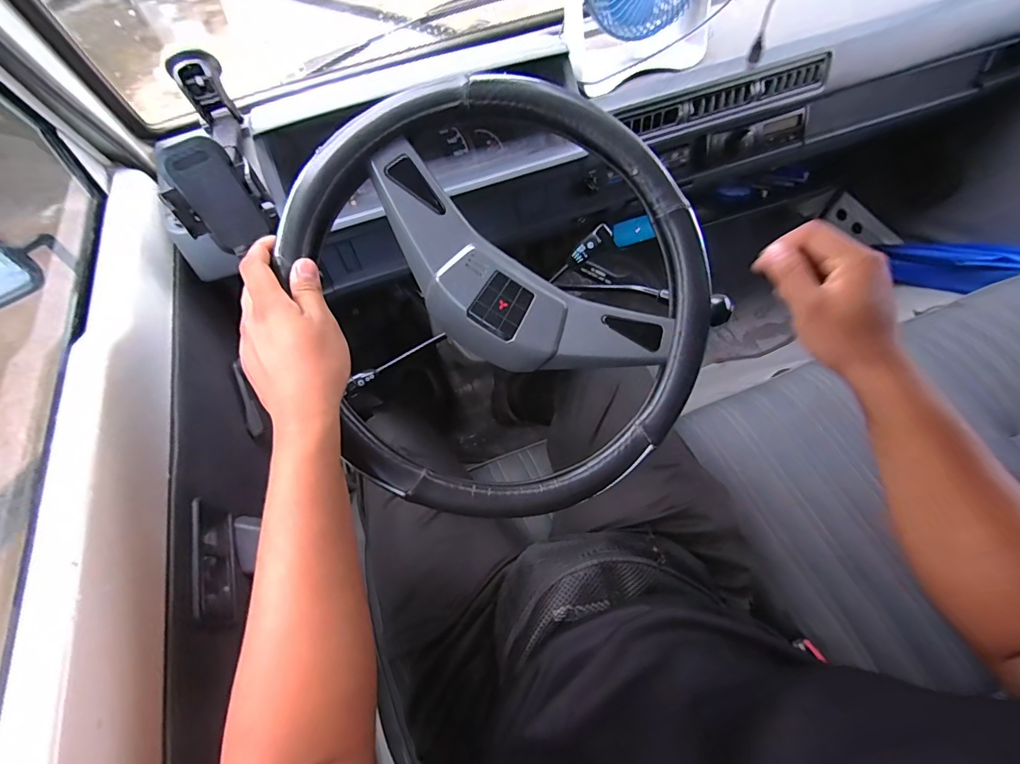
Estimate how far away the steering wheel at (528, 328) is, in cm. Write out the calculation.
Endpoints: (492, 73), (492, 515)
True span ≈ 43.0 cm
Span in the image = 515 - 73 = 442 px
Focal length ≈ 430 px
Distance = focal length × true span / span in the image = 430 × 43.0 / 442 = 41.8 cm
